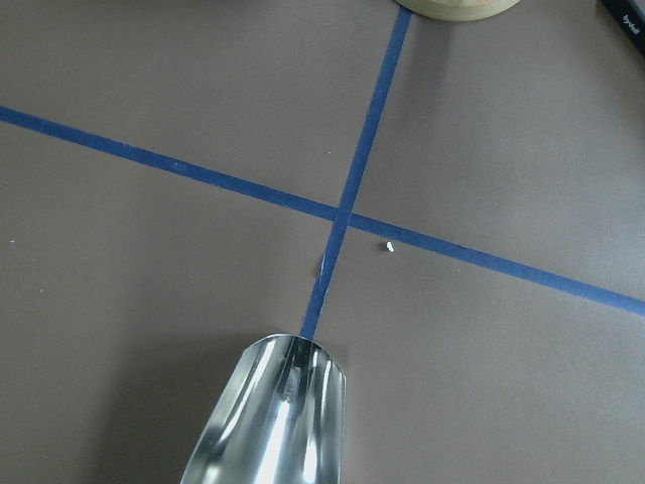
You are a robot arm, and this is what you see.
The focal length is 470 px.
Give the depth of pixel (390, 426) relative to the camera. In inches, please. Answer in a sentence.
Relative to the camera, pixel (390, 426) sits at a depth of 12.8 in.
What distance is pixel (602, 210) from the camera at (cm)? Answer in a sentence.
Relative to the camera, pixel (602, 210) sits at a depth of 33.6 cm.
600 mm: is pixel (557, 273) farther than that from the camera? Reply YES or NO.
NO
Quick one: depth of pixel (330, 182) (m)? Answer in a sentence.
The distance between the lens and pixel (330, 182) is 0.331 m.
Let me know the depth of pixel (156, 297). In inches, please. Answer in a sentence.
Pixel (156, 297) is at a depth of 12.8 in.
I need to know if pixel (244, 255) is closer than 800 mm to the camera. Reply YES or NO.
YES
